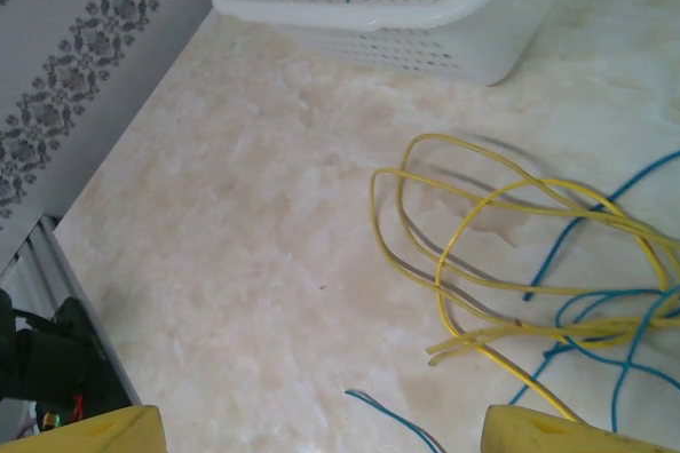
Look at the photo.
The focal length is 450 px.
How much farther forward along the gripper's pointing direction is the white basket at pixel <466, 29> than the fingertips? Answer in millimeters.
206

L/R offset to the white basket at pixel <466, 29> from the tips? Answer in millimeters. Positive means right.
+80

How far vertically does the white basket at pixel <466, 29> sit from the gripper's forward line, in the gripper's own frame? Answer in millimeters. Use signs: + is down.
-79

